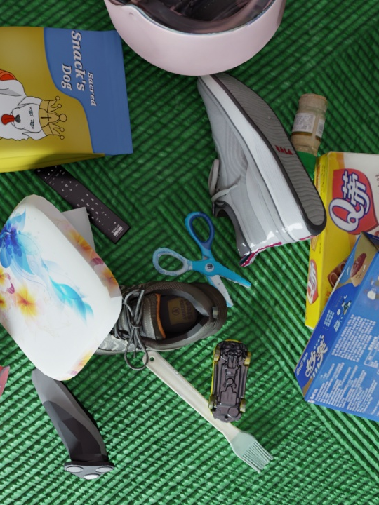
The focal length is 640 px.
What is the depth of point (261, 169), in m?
0.766
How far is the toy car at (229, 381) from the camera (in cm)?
83.3
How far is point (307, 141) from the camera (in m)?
0.821
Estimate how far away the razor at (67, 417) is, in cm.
80.4
